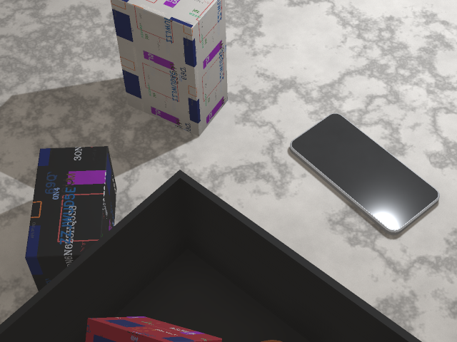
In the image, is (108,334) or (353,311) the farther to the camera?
(353,311)

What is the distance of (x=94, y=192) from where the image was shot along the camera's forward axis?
31.32 inches

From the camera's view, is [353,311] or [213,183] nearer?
[353,311]

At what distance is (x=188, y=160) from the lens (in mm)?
908

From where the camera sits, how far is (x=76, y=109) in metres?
0.958

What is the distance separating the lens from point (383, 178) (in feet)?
2.882

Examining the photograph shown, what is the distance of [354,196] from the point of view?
34.05 inches

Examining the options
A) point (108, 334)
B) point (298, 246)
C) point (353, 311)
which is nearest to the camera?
point (108, 334)

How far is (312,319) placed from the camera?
2.418 feet

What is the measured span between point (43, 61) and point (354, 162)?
0.395 meters

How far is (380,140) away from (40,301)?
1.401 ft

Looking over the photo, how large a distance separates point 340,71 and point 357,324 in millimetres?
390

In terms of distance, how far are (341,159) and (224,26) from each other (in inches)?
7.42

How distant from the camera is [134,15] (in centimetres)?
83.3

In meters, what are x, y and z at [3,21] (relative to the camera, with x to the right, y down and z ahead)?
(-0.282, -0.188, 1.051)

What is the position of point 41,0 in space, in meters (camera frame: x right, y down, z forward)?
(-0.240, -0.220, 1.075)

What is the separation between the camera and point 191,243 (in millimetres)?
820
